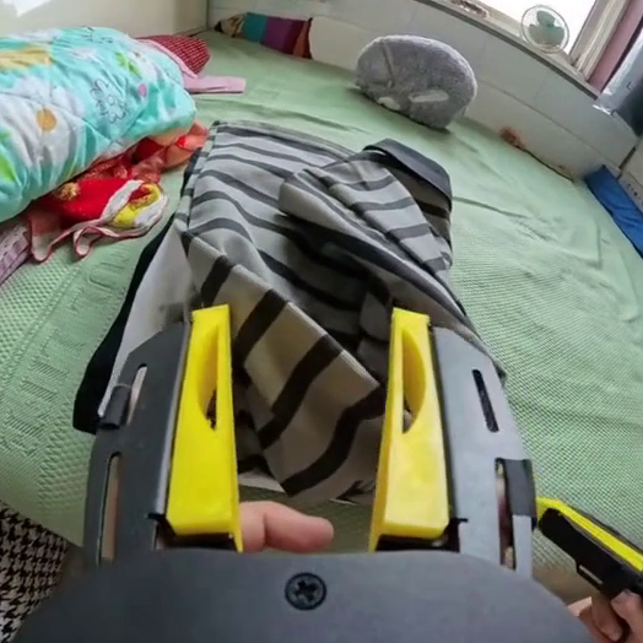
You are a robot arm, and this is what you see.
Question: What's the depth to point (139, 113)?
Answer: 0.376 m

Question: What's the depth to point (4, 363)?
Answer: 0.242 m

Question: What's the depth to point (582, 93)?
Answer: 1.065 m

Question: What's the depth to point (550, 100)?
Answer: 1.124 m

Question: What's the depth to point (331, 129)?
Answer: 0.729 m

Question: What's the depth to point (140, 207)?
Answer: 0.392 m

